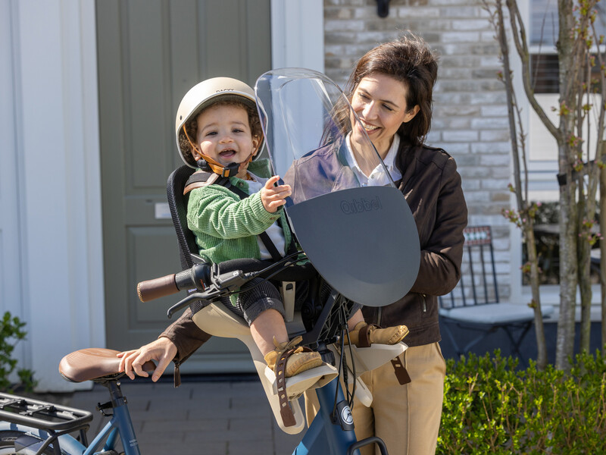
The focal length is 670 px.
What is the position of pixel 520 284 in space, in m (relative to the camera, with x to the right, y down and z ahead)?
(1.77, 0.47, 5.47)

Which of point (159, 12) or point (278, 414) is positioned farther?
point (159, 12)

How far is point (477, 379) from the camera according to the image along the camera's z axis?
2.87m

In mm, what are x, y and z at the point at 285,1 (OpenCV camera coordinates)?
(-116, -1545, 4594)

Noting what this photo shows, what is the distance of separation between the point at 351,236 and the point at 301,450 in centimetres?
65

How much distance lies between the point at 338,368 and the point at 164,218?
338cm

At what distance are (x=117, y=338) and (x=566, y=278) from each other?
10.2ft

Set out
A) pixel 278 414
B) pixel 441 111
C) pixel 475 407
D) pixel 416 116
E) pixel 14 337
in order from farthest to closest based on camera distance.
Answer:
1. pixel 441 111
2. pixel 14 337
3. pixel 475 407
4. pixel 416 116
5. pixel 278 414

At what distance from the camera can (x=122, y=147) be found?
15.6ft

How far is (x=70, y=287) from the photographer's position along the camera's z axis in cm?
453

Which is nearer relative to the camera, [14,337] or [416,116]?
[416,116]

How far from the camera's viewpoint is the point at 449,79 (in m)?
5.16

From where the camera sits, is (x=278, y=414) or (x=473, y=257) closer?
(x=278, y=414)

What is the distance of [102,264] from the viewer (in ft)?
15.5

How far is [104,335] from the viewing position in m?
4.76

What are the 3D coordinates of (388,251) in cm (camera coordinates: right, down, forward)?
(18, 5, 145)

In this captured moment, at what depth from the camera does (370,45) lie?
5023 mm

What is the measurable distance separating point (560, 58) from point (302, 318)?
2214 mm

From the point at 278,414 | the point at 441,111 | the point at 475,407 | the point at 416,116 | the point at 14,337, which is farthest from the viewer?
the point at 441,111

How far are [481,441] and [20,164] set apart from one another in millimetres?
3469

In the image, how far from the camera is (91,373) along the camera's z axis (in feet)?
6.59

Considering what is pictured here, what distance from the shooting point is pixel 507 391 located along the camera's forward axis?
2711mm

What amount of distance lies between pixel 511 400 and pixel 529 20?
3862mm
